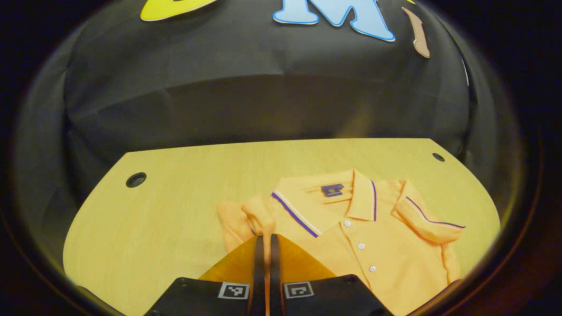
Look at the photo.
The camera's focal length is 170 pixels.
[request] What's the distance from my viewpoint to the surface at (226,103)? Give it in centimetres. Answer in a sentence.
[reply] The camera is separated from the surface at (226,103) by 39.5 centimetres.
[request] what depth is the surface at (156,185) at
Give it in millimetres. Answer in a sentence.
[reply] The camera sees the surface at (156,185) at a depth of 246 millimetres.
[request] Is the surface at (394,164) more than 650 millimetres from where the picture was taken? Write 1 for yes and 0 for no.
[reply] 0
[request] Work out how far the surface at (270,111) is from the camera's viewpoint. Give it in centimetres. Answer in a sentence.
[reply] The surface at (270,111) is at a depth of 42.1 centimetres.
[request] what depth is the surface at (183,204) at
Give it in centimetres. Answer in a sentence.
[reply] From the viewpoint of this photo, the surface at (183,204) is 21.8 centimetres away.
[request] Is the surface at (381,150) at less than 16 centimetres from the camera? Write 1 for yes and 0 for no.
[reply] 0
